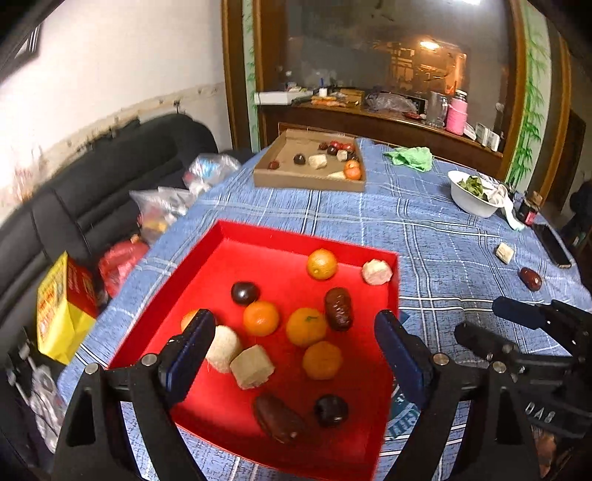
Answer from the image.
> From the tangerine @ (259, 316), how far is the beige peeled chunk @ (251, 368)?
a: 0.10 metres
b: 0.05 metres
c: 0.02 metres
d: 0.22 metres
b: 0.05 metres
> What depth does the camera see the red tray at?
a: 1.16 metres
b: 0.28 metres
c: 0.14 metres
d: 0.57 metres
b: 0.28 metres
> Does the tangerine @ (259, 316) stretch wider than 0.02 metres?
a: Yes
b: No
a: Yes
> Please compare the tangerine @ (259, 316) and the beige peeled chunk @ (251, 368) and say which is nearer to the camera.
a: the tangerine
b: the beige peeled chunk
b: the beige peeled chunk
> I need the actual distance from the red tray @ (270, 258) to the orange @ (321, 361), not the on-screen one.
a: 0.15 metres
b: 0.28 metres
a: 0.15 metres
